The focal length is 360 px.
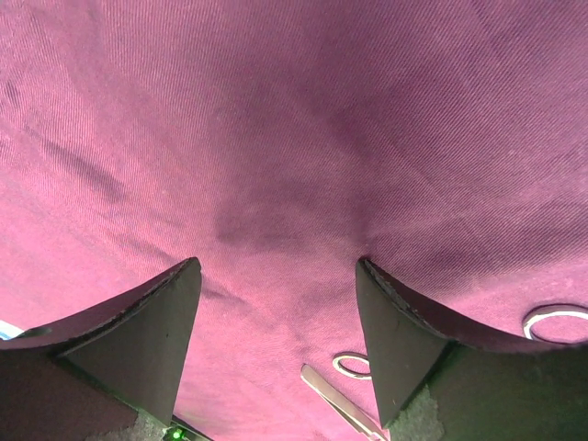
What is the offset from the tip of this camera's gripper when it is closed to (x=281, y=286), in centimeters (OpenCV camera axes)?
(0.0, 1.2, 2.3)

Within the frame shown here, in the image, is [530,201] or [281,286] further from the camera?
[281,286]

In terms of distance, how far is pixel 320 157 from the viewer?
0.117 meters

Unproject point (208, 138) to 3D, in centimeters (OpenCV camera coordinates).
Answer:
(-2.9, -3.0, 12.4)

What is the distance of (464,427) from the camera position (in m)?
0.062

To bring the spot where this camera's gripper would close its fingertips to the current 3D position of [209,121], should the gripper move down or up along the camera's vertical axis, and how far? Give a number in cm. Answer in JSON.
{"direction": "up", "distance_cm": 5.1}

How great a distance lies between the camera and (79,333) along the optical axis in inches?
2.86

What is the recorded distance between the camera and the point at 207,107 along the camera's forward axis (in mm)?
115

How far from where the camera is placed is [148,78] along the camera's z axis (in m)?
0.114

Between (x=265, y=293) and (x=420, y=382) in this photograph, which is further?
(x=265, y=293)

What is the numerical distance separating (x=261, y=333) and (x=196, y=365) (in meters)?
0.097

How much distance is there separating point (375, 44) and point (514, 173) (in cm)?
5.4

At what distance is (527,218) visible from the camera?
0.367 ft

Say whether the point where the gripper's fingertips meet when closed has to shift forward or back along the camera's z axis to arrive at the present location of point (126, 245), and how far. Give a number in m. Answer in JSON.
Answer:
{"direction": "forward", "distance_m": 0.034}

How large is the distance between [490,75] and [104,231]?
0.175 meters

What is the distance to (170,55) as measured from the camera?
4.18 inches

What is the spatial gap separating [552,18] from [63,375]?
119 millimetres

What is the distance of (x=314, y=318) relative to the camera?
18.4cm

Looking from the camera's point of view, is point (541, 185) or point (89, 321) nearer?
point (89, 321)

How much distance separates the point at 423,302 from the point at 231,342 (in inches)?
6.38

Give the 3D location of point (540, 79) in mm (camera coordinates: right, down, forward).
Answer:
(59, -35, 85)

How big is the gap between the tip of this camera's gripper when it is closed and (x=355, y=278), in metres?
0.033

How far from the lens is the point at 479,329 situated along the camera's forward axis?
78 millimetres

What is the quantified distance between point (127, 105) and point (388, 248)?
0.106 m

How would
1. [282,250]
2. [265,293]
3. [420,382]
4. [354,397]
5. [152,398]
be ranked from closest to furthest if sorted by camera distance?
[420,382]
[152,398]
[282,250]
[265,293]
[354,397]

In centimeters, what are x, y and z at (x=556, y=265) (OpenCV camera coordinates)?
(9.0, 1.4, 12.2)

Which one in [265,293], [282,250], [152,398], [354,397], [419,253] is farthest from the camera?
[354,397]
